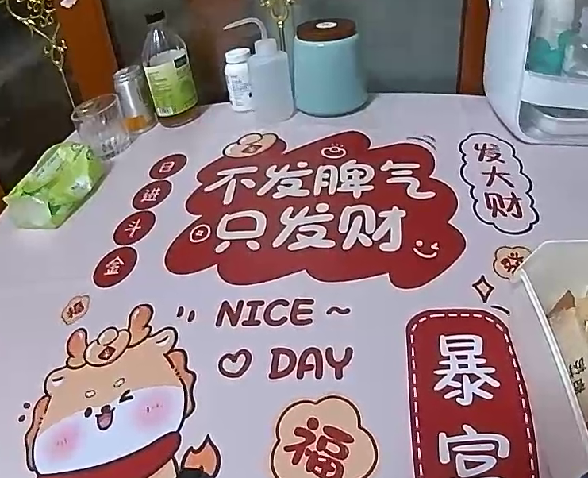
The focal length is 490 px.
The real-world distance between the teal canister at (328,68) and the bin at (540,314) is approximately 0.508m.
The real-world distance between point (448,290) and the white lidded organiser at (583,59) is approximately 0.395m.
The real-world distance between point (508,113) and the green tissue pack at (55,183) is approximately 0.643m.
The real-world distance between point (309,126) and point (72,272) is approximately 0.389m.
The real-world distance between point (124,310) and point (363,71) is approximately 0.488m.
